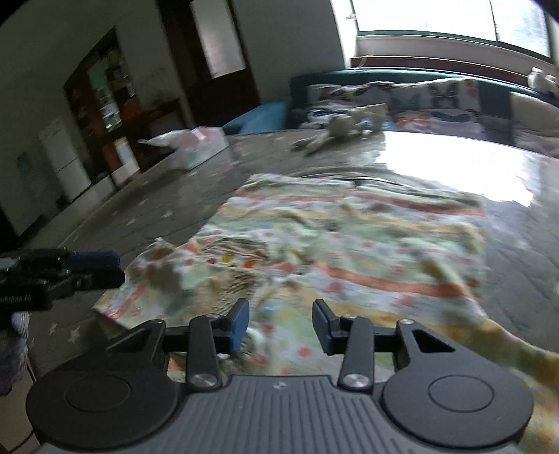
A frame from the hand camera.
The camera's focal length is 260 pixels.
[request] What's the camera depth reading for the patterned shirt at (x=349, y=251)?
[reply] 24.7 cm
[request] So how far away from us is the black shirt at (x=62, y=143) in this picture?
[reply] no black shirt in view
